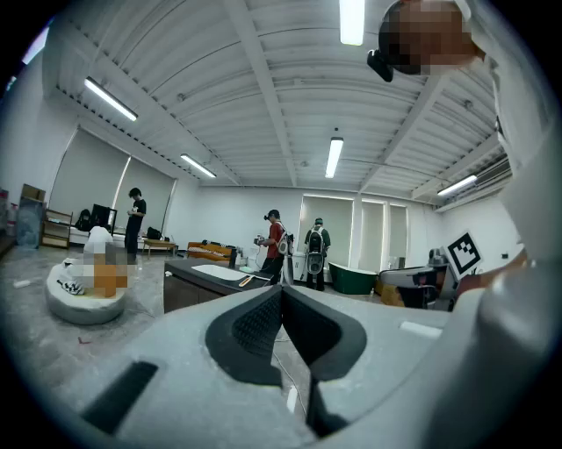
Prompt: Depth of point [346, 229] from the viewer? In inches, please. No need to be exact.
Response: About 148 inches.

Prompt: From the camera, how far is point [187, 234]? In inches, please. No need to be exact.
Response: 181 inches or so.

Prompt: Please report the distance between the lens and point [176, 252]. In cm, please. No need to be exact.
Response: Roughly 378 centimetres from the viewpoint.

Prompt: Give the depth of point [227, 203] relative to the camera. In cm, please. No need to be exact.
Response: It's 451 centimetres away.

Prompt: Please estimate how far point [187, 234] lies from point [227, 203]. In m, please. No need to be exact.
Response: They're about 2.15 metres apart.

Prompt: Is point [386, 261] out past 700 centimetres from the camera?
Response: No.

